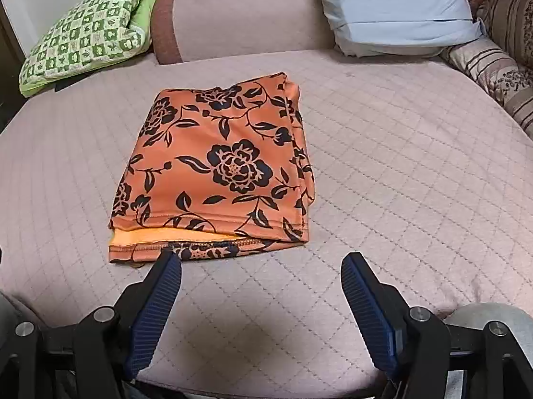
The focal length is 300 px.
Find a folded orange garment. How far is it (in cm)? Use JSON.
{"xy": [214, 165], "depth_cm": 36.3}
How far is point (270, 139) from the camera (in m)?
0.367
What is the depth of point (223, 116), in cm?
38.8
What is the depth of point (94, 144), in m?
0.515
